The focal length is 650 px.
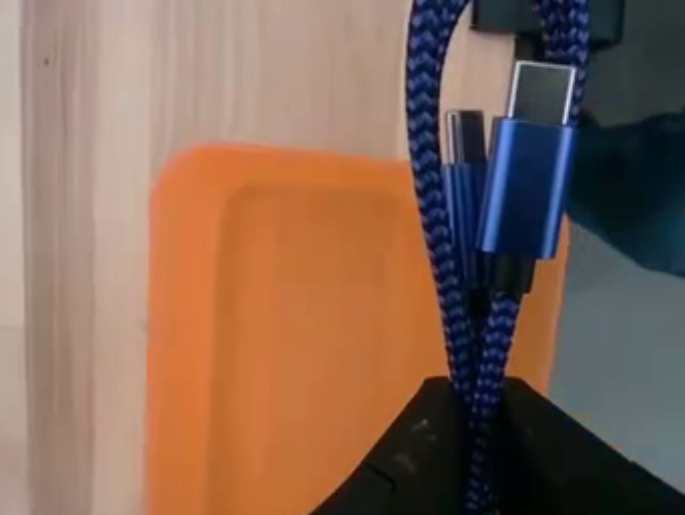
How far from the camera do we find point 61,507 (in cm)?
27.5

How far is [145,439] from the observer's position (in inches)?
10.78

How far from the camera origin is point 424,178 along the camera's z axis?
0.309 ft

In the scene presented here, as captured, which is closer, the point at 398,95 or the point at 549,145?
the point at 549,145

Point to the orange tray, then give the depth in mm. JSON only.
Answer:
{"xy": [296, 351], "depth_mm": 272}

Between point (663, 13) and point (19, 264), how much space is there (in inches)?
36.42

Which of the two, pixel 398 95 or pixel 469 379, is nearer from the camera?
pixel 469 379

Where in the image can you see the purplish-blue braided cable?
(469, 232)

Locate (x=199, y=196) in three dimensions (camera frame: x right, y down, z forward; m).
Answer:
(-0.055, -0.024, 0.264)

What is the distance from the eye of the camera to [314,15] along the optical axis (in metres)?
0.259

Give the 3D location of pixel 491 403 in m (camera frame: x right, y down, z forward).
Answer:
(0.022, 0.021, 0.092)

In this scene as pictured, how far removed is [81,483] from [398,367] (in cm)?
14.0

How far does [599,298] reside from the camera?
100.5 cm

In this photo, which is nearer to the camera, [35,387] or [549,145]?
[549,145]

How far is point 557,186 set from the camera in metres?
0.087

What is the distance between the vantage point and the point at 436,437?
0.077 m

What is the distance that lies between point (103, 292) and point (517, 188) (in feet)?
0.706

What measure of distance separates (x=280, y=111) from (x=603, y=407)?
95.7 centimetres

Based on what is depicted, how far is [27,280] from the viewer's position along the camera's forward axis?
265mm
